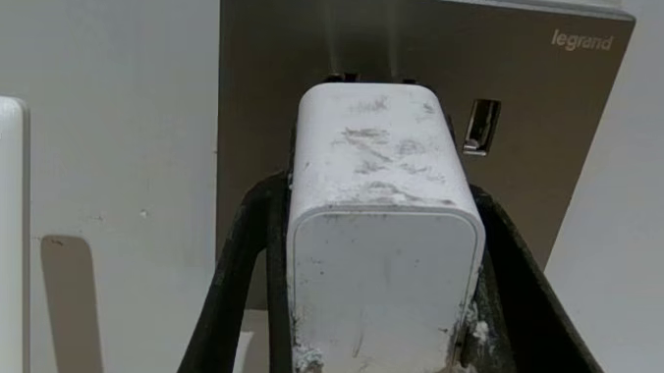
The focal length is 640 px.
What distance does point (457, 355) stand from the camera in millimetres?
109

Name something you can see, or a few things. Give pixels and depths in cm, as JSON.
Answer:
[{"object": "adapter", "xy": [383, 277], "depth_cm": 10.1}, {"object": "wall socket", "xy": [547, 120], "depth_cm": 15.0}]

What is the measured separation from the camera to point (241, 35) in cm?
13.9

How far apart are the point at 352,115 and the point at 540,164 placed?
0.062 meters

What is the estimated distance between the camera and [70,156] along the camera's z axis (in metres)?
0.162

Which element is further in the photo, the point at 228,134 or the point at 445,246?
the point at 228,134

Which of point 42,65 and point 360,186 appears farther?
point 42,65

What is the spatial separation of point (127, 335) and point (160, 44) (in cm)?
9.0

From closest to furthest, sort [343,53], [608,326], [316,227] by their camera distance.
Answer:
[316,227], [343,53], [608,326]

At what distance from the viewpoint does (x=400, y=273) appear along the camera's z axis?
0.101 meters

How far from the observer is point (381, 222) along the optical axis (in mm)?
96

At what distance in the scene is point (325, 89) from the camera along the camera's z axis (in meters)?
0.125

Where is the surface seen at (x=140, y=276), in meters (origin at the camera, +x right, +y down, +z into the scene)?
(-0.055, 0.026, 0.179)

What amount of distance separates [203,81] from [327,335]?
74 millimetres

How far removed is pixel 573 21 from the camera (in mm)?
139

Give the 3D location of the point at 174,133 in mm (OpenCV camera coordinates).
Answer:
(-39, -13, 159)

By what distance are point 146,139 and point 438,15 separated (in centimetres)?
7.6

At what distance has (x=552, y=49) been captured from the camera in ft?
0.465
